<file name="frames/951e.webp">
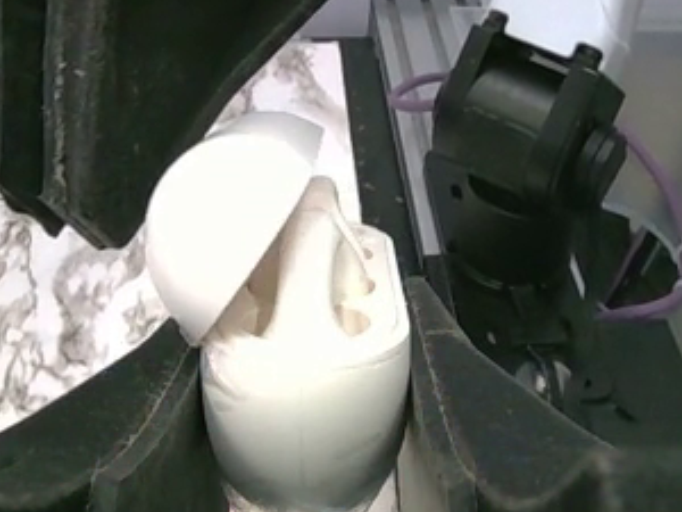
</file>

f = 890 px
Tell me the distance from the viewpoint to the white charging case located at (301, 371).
9.3 centimeters
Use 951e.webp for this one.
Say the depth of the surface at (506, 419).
8.9 centimeters
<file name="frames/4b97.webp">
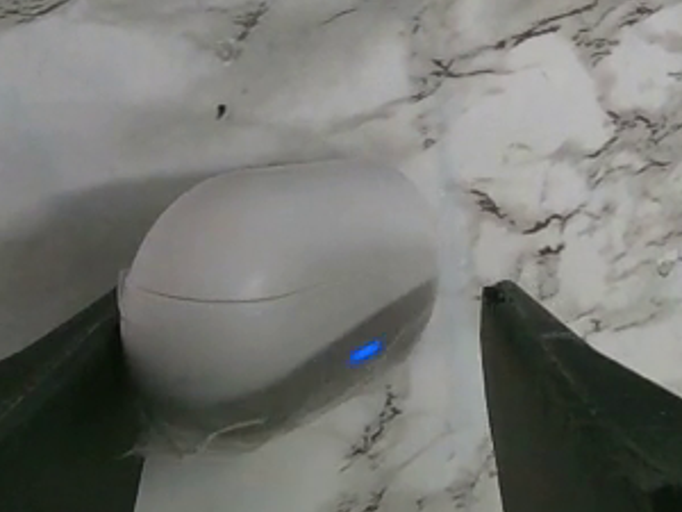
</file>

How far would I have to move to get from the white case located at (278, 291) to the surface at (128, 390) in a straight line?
2.7 centimeters
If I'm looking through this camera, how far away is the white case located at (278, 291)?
12.3 centimeters
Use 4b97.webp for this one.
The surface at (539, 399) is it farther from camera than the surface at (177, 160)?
No
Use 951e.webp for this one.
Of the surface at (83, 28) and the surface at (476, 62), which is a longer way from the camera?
The surface at (476, 62)
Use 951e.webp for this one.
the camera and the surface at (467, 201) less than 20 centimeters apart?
No
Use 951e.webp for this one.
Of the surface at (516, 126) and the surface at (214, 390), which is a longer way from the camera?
The surface at (516, 126)
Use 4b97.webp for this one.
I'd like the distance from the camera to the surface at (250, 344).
12.3 centimeters
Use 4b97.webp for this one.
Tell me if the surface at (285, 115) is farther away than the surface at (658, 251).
No
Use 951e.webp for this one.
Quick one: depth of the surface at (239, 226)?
9.9 centimeters
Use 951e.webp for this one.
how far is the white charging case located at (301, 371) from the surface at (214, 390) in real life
1.0 centimeters
